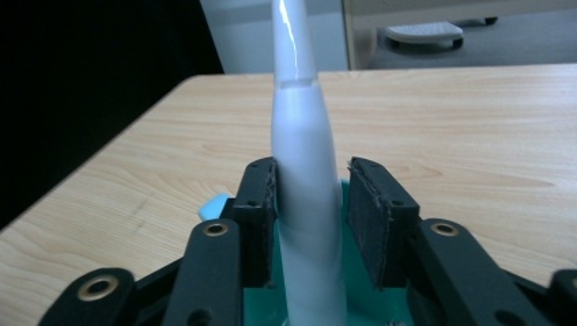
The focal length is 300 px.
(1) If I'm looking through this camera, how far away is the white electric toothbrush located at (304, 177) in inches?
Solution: 3.6 inches
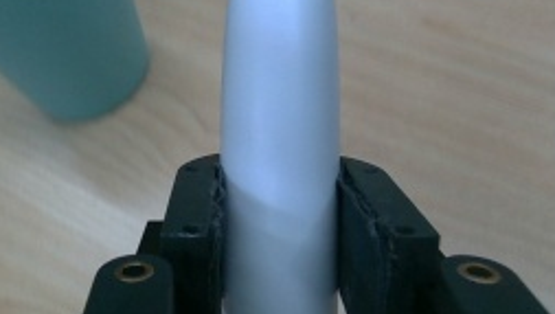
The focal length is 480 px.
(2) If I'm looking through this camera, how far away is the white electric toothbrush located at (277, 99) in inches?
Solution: 3.6 inches
